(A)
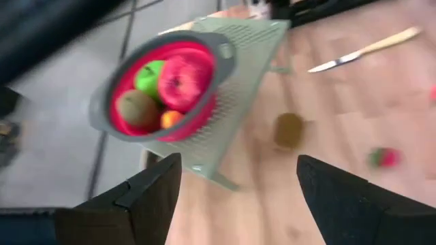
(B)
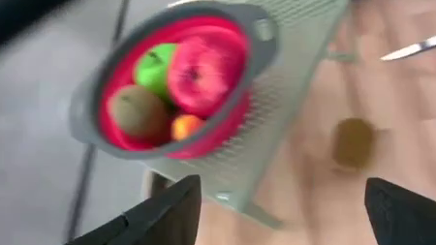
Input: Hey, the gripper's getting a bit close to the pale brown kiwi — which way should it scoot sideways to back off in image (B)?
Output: Right
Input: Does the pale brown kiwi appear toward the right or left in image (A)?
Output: Left
